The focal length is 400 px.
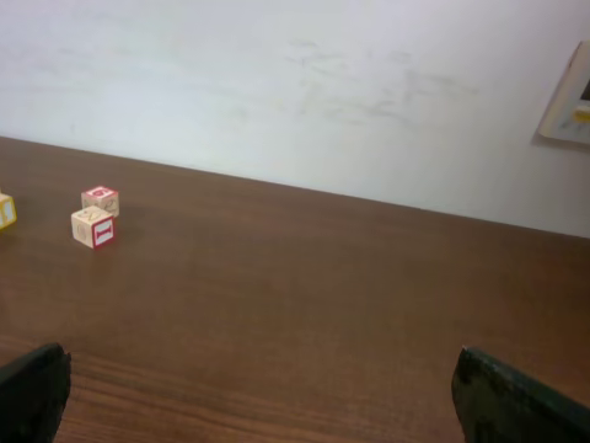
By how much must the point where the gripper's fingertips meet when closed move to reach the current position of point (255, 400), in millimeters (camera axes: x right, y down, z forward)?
(-20, 94, 190)

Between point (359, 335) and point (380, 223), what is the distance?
0.240m

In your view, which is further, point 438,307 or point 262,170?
point 262,170

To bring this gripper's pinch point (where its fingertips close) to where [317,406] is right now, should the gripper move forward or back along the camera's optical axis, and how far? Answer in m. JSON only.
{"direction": "forward", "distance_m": 0.196}

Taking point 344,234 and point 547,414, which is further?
point 344,234

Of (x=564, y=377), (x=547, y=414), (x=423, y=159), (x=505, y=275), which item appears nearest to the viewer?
(x=547, y=414)

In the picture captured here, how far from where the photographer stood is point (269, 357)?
0.322 metres

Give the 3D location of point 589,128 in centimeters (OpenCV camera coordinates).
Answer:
(39.6, -12.6, 57.3)

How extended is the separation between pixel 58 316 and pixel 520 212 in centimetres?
64.5

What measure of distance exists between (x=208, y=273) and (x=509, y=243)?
43.9 cm

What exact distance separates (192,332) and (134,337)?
0.046 meters

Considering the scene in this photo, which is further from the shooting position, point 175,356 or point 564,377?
point 564,377

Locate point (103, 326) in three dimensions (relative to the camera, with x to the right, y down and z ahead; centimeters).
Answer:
(-15.7, 8.6, 31.4)

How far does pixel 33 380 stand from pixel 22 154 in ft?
2.039

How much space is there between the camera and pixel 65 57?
554 millimetres

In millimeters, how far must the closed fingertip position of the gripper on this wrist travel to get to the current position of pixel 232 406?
208

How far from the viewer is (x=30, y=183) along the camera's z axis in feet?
1.617

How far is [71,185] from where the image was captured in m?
0.510

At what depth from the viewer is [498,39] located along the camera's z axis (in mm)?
531

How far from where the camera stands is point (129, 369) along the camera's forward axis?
0.283m

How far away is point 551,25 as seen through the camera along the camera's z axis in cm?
52.2

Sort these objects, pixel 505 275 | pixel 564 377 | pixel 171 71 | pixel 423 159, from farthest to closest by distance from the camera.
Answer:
1. pixel 423 159
2. pixel 171 71
3. pixel 505 275
4. pixel 564 377

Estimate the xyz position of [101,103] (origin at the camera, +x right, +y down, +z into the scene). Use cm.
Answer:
(-29.7, -18.0, 58.5)

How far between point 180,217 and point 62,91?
301 mm

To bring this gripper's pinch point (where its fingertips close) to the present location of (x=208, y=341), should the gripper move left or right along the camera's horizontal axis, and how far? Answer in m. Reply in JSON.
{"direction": "left", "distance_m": 0.063}

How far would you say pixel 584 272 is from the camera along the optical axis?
1.829 feet

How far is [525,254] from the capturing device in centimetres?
57.3
